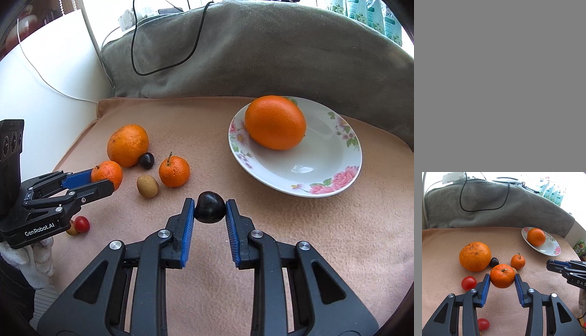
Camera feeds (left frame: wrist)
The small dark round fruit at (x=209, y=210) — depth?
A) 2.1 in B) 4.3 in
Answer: B
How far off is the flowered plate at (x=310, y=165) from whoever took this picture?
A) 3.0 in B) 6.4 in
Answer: B
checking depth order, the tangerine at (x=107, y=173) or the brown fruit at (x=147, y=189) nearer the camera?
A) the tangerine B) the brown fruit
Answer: A
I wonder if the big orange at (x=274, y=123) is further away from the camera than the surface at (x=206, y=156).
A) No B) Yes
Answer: A
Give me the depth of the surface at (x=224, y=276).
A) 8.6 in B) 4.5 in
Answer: B
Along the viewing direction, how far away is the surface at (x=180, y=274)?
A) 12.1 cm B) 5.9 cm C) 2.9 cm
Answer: A
